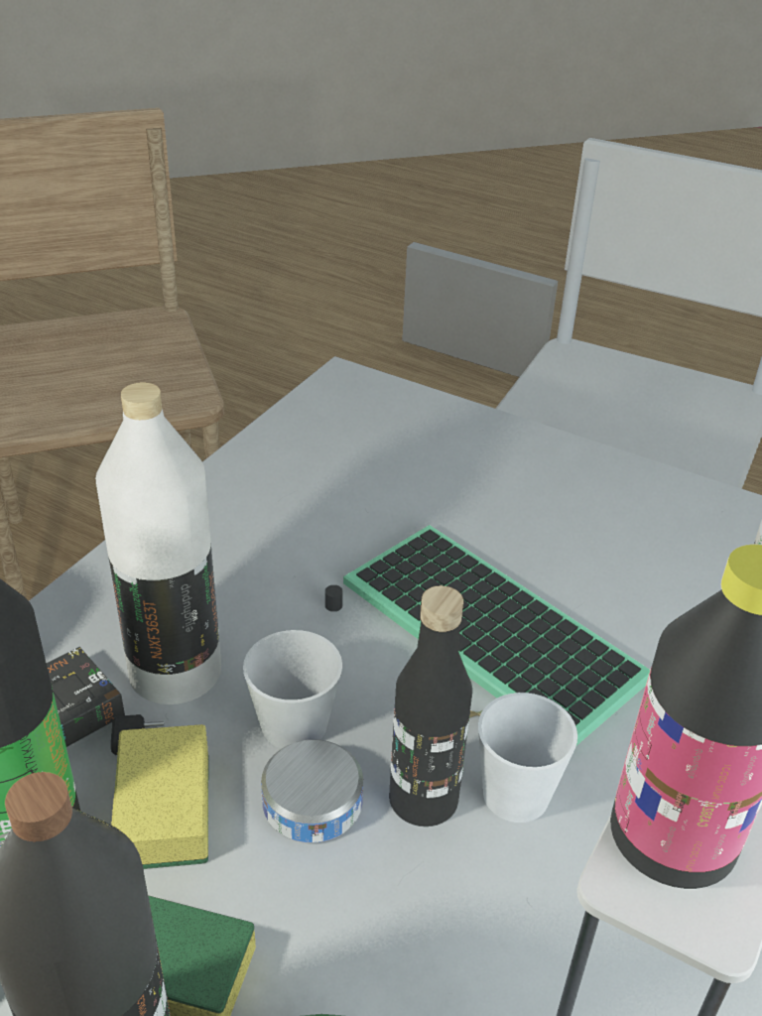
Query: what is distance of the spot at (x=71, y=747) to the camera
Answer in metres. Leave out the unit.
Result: 0.934
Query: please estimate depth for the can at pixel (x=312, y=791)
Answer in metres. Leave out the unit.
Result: 0.864
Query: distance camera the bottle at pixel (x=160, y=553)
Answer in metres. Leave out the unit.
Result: 0.865
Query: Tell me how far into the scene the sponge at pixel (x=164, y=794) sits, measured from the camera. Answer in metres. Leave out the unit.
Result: 0.850
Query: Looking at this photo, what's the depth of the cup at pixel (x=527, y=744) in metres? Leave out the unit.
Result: 0.912
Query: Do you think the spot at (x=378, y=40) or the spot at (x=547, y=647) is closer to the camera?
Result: spot at (x=547, y=647)
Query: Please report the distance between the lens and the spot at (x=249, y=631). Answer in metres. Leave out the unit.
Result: 1.055
